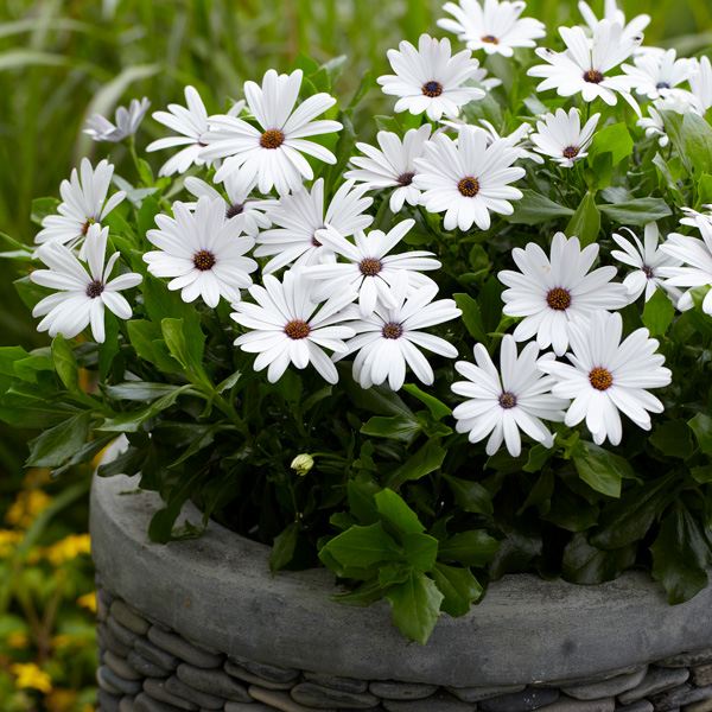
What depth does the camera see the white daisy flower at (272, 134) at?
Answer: Approximately 68.4 centimeters.
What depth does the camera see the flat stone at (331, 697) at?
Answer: Approximately 67.8 centimeters.
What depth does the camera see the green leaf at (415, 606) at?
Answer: Approximately 63.4 centimeters.
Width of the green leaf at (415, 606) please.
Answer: Approximately 2.3 centimeters.
